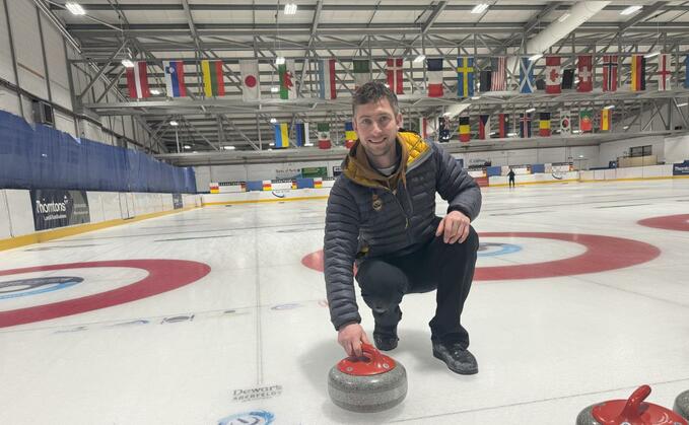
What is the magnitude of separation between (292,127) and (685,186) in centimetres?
1993

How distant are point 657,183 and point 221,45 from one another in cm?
2036

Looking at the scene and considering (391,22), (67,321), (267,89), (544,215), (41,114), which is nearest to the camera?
(67,321)

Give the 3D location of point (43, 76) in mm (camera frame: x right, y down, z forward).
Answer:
(-8501, -3835, 10664)

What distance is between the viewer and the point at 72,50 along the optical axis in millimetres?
12906

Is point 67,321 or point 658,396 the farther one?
point 67,321

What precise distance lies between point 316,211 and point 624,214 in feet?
23.8

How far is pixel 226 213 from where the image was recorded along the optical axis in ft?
42.1

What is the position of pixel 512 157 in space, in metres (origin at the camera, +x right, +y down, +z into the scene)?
(14.87, -4.84, 33.38)

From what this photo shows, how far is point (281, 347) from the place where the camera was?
1.61 metres

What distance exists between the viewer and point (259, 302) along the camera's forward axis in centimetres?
227

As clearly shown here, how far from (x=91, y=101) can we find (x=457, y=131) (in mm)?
25232

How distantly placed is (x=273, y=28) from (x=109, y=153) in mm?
7464

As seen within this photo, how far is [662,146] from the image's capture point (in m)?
28.5

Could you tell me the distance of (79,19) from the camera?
476 inches

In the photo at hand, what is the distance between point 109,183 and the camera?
9.48 m

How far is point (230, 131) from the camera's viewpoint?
2852 cm

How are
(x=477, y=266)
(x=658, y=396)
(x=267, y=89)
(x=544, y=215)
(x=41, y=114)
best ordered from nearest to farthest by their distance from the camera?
(x=658, y=396) → (x=477, y=266) → (x=544, y=215) → (x=41, y=114) → (x=267, y=89)

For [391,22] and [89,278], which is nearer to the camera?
[89,278]

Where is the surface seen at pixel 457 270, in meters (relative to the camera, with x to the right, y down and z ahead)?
(0.41, 0.21, 1.38)

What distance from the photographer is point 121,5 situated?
11.4 meters

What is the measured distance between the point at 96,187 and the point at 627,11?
17.5 m

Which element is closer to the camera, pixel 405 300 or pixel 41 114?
pixel 405 300
